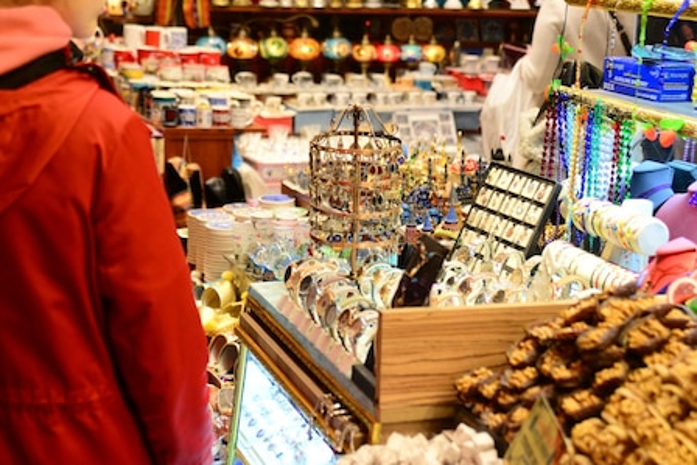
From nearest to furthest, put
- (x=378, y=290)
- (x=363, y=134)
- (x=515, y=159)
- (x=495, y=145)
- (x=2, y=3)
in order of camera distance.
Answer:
1. (x=2, y=3)
2. (x=378, y=290)
3. (x=363, y=134)
4. (x=515, y=159)
5. (x=495, y=145)

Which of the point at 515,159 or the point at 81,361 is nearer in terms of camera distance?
the point at 81,361

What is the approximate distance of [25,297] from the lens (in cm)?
148

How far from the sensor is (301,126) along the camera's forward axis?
6.90m

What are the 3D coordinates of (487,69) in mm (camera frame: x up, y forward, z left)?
(1080, 7828, -920)

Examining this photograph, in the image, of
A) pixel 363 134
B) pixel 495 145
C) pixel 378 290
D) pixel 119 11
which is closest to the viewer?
pixel 378 290

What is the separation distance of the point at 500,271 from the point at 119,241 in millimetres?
1019

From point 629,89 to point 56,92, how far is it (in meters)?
1.44

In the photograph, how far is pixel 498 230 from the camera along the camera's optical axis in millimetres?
2554

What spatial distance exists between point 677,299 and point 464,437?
0.44 metres

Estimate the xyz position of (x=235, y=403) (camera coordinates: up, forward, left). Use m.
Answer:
(-0.36, 2.52, 0.24)

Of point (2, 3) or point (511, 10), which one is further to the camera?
point (511, 10)

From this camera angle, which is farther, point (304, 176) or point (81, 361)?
point (304, 176)

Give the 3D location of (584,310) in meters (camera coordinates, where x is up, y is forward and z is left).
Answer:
(-0.11, 1.75, -0.35)

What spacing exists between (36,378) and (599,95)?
1.51 metres

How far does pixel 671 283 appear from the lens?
1976mm

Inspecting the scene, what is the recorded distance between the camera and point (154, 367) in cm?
154

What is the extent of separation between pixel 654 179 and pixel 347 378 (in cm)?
98

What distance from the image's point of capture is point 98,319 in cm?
153

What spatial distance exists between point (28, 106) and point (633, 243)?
4.29 feet

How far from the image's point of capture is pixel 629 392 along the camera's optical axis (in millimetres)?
1543

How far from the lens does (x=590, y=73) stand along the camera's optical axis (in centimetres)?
299

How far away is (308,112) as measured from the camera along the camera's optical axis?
7180 millimetres
